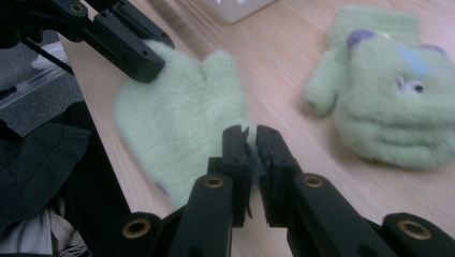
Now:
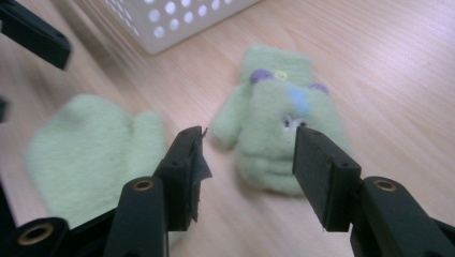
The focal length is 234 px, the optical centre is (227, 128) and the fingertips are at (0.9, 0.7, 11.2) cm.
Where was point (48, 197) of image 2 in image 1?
[140, 151]
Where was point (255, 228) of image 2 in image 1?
[355, 201]
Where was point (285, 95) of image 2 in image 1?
[397, 55]
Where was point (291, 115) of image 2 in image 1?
[405, 76]
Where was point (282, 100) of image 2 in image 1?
[394, 60]
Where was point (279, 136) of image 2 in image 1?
[393, 99]
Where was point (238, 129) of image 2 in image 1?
[334, 95]
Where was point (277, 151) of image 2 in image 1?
[390, 115]
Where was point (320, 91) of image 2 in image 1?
[435, 52]
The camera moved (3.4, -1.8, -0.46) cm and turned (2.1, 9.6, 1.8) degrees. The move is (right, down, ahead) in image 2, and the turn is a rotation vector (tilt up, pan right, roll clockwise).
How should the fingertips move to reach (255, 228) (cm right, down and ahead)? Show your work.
Same point in image 1: (355, 201)
Lens distortion: small
Corrected for the turn = (355, 201) rotated by (-2.1, -9.6, -1.8) degrees = (311, 202)
Shift in x = 311 − 255 = 56 px
Pixels from centre = 311 − 227 = 84 px
Depth = (focal length × move right − pixels from centre × move ahead) / shift = (234 × 3.4 − 84 × (-0.46)) / 56 = (795.6 − (-38.64)) / 56 = 834.24 / 56 = 14.9 cm
Right of the camera = (x − centre x) × depth / focal length = (255 − 227) × 14.9 / 234 = 1.8 cm
Down from the camera = (y − centre y) × depth / focal length = (228 − 128) × 14.9 / 234 = 6.4 cm
Offset = (right, down, depth) − fingertips = (1.8, 6.4, 14.9) − (0.9, 0.7, 11.2) = (0.9, 5.7, 3.7) cm
If I closed now, would that point be between the fingertips? no
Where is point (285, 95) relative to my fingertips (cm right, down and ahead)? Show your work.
Same point in image 1: (397, 55)
Lens distortion: small
Corrected for the turn = (397, 55) rotated by (-2.1, -9.6, -1.8) degrees = (340, 67)
Shift in x = 340 − 285 = 55 px
Pixels from centre = 340 − 227 = 113 px
Depth = (focal length × move right − pixels from centre × move ahead) / shift = (234 × 3.4 − 113 × (-0.46)) / 55 = (795.6 − (-51.98)) / 55 = 847.58 / 55 = 15.4 cm
Right of the camera = (x − centre x) × depth / focal length = (285 − 227) × 15.4 / 234 = 3.8 cm
Down from the camera = (y − centre y) × depth / focal length = (95 − 128) × 15.4 / 234 = -2.2 cm
Offset = (right, down, depth) − fingertips = (3.8, -2.2, 15.4) − (0.9, 0.7, 11.2) = (2.9, -2.9, 4.2) cm
If I closed now, would that point be between the fingertips? no
